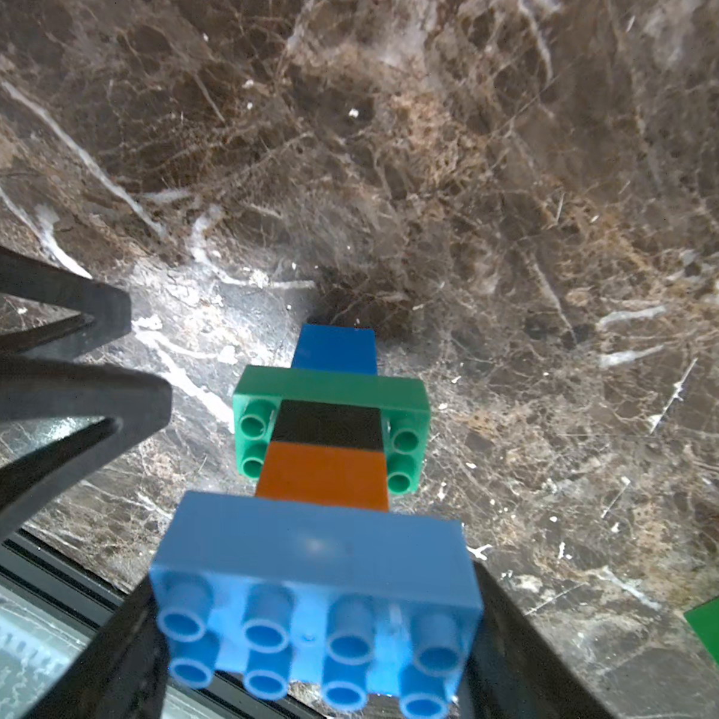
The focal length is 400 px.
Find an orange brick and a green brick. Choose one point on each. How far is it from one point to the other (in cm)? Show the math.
Orange brick: at (310, 473), depth ~ 10.3 cm
Green brick: at (397, 395), depth ~ 13.1 cm
Offset across the image ~ 3.2 cm
Depth offset = 13.1 - 10.3 = 2.8 cm
Total distance = sqrt(offset across the image**2 + depth offset**2) = sqrt(3.2**2 + 2.8**2) = 4.3 cm
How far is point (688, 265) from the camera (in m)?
0.153
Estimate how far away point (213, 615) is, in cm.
8.1
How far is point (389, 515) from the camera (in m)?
0.090
